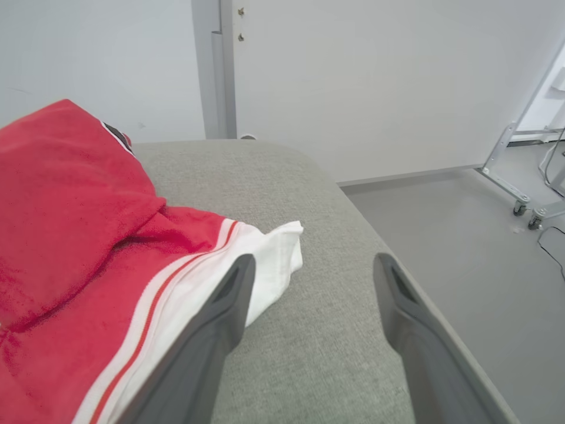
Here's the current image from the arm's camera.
I'd like the distance from the camera to the surface at (x=316, y=216). No need to be exact.
=> 286 millimetres
Depth reading at the surface at (x=369, y=138)? No need to be exact.
=> 739 millimetres
Checking: how far is the surface at (x=200, y=151) from my camera right now? No need to be exact.
=> 351 millimetres
Tell me how far it is between the surface at (x=369, y=138) and the surface at (x=358, y=348). No need to be exact.
=> 644 millimetres
